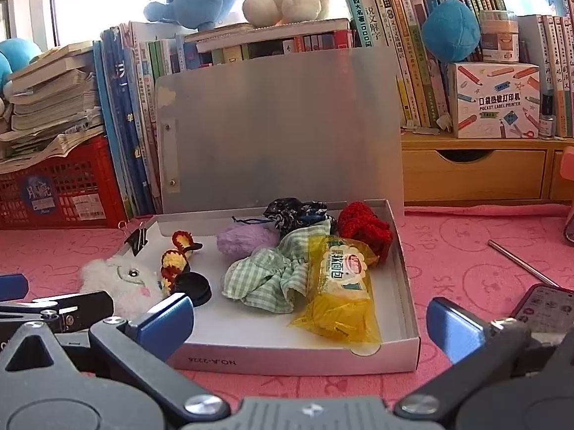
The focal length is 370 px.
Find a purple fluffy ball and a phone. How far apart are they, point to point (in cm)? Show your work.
Purple fluffy ball: at (238, 241), depth ≈ 35.6 cm
Phone: at (550, 310), depth ≈ 24.6 cm
Gap in the image plane ≈ 26.9 cm
Depth gap = 35.6 - 24.6 = 11.0 cm
Total distance = √(gap in the image plane² + depth gap²) = √(26.9² + 11.0²) = 29.1 cm
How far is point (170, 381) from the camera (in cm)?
6.2
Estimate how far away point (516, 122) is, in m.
0.417
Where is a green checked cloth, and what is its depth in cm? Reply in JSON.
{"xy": [266, 279], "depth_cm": 32.4}
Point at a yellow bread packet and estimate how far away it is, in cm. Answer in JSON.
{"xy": [340, 308], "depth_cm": 25.6}
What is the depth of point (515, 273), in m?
0.324
